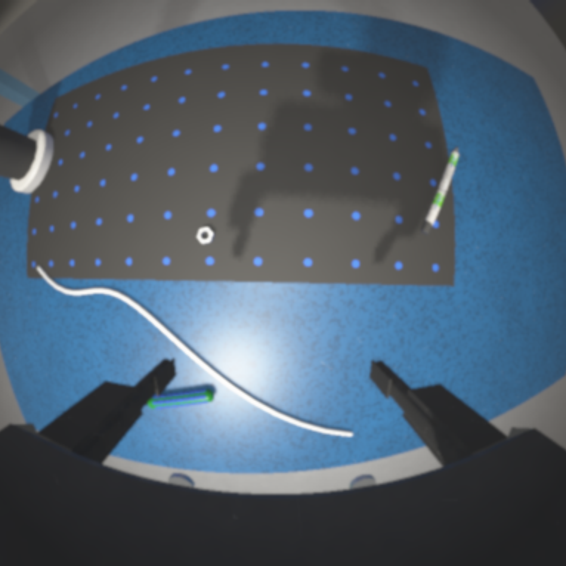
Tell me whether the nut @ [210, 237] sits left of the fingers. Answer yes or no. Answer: Yes
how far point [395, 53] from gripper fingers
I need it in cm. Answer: 36.5
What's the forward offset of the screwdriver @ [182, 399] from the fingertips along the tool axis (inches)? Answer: 3.6
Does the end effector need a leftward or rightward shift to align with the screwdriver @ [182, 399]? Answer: left
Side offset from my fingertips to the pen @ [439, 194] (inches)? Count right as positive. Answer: 6.4
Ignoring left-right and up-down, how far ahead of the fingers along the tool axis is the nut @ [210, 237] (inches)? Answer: 3.8
